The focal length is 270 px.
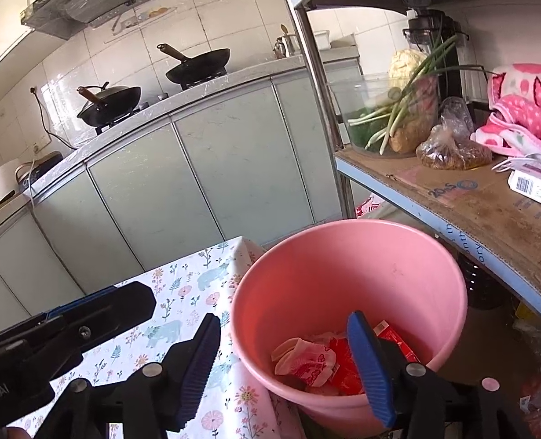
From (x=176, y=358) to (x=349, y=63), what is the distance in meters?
1.18

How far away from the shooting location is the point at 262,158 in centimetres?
106.0

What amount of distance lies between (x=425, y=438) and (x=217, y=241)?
1.15m

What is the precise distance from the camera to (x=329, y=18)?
98.6 cm

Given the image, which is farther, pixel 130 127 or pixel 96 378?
pixel 130 127

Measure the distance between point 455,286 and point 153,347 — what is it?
34.9 centimetres

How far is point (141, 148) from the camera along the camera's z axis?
0.93 m

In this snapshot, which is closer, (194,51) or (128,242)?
(128,242)

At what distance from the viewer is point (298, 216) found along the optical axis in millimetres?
1201

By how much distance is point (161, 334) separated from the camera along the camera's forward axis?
312mm

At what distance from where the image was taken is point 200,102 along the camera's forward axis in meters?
0.92

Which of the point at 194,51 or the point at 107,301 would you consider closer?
the point at 107,301

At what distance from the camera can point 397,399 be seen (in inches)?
2.31

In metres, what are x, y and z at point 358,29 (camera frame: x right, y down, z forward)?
(0.333, -0.774, 0.850)

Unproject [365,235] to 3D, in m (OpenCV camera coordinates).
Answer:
(0.116, 0.018, 0.320)

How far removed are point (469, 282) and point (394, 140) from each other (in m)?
0.39

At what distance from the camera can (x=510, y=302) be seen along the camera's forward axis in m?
0.44

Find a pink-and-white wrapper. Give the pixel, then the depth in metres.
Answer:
(305, 357), 0.278 metres
